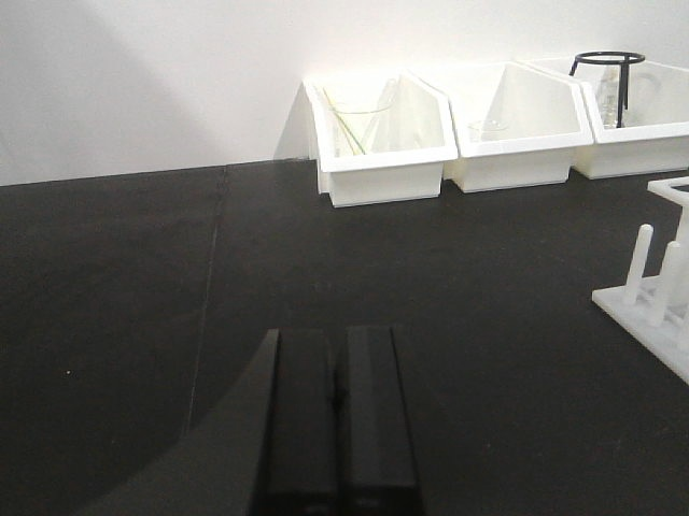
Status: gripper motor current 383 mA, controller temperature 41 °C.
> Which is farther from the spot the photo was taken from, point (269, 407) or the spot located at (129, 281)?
The spot located at (129, 281)
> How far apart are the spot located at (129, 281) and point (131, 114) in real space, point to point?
Roughly 338mm
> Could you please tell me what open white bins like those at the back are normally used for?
They are normally used for storing and sorting items.
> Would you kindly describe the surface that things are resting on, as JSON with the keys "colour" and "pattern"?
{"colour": "black", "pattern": "plain"}
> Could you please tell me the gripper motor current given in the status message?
The gripper motor current is 383 mA.
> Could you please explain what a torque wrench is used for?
A torque wrench is used to tighten a nut or bolt to a specific torque.
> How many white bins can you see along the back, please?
Three white bins.
